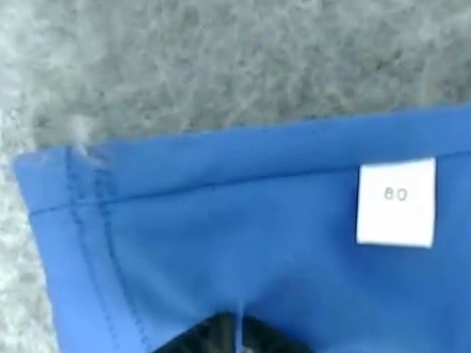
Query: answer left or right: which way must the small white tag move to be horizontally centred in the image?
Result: Left
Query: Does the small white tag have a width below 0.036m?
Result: Yes
